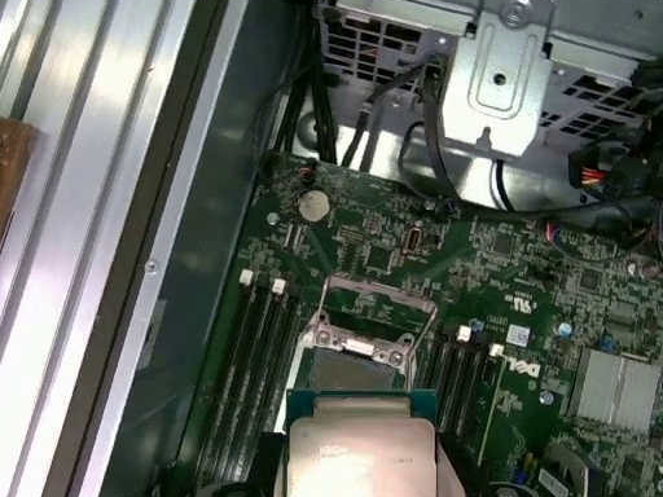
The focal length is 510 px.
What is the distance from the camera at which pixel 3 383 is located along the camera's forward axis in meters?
0.346

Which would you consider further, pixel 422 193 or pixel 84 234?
pixel 84 234

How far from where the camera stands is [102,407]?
17.4 centimetres

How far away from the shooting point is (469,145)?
0.827ft

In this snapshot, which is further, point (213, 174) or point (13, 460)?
point (13, 460)

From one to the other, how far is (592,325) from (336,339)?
16.1 cm

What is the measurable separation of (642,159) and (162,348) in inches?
9.64

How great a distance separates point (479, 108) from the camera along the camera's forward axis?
249mm

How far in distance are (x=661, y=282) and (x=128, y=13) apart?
40.6cm

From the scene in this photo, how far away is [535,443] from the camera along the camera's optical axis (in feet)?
1.040

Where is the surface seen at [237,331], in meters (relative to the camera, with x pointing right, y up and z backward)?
(-0.059, -0.052, -0.322)

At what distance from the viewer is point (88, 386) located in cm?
17.4

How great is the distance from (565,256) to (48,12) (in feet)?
1.307

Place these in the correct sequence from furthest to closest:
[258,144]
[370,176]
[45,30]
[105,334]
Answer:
[45,30] → [370,176] → [258,144] → [105,334]

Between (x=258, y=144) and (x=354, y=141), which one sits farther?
(x=354, y=141)

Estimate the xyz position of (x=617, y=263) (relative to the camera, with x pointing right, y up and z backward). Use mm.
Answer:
(182, -9, -324)

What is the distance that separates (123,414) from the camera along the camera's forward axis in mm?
176

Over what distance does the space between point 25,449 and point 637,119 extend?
0.438 m

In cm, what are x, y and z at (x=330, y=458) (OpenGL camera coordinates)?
(0.0, -5.9, -14.3)

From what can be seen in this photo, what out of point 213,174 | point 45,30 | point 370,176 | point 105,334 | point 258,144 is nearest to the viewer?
point 105,334

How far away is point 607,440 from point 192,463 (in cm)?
25.7

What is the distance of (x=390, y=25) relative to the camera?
262 millimetres

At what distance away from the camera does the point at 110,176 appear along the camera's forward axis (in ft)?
1.161
